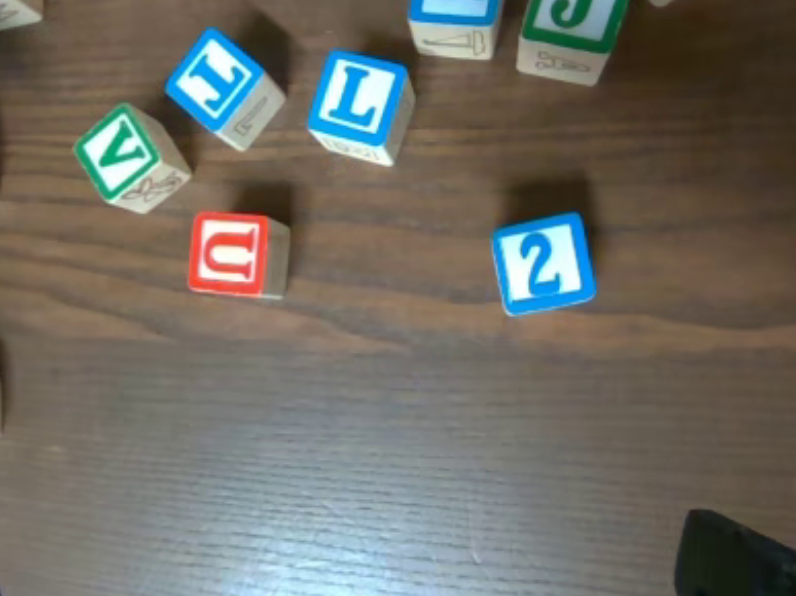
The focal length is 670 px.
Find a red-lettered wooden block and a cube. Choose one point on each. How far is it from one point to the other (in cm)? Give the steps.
Red-lettered wooden block: at (241, 241), depth ≈ 25.0 cm
Cube: at (130, 159), depth ≈ 26.1 cm
Offset across the image ≈ 5.6 cm
Depth offset = 26.1 − 25.0 = 1.1 cm
Total distance = √(offset across the image² + depth offset²) = √(5.6² + 1.1²) = 5.7 cm
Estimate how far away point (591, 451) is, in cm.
25.0
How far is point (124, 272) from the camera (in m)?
0.297
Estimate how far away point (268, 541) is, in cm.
28.3
